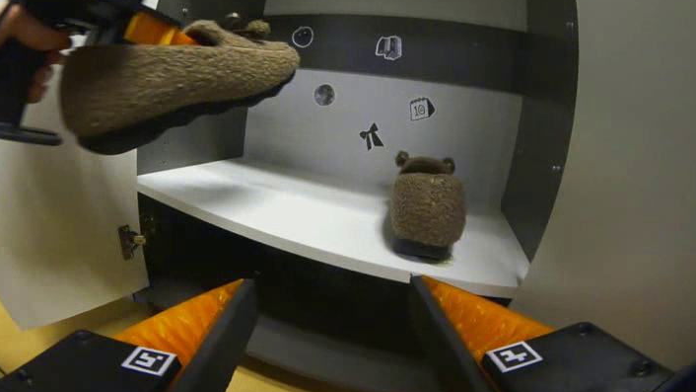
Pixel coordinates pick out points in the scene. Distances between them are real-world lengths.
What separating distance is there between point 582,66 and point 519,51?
0.957ft

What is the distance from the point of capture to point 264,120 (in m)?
0.570

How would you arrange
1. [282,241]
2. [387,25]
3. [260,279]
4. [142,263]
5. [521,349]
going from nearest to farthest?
[521,349] < [282,241] < [142,263] < [387,25] < [260,279]

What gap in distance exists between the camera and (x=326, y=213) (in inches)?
14.91

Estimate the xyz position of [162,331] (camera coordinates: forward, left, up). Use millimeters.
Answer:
(94, 68, -62)

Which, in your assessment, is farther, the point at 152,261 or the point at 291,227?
the point at 152,261

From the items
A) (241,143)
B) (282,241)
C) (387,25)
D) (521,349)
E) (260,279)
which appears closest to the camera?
(521,349)

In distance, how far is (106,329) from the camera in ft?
1.308

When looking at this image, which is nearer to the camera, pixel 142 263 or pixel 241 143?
pixel 142 263

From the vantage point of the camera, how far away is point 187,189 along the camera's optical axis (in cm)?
37.2

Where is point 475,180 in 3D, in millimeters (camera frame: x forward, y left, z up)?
(491, -212, 23)

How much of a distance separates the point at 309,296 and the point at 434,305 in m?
0.403

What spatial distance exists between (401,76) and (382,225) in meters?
0.284

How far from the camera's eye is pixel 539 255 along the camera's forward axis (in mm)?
225

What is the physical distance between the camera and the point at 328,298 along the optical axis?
49.3cm

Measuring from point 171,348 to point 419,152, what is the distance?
479 mm

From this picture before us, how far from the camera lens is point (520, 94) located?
424mm

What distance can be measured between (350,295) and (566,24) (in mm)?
533

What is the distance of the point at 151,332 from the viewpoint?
0.091 meters

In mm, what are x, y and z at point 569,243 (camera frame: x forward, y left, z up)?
(180, -156, -46)

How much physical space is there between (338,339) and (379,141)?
1.181 feet

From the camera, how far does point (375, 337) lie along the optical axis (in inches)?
16.28
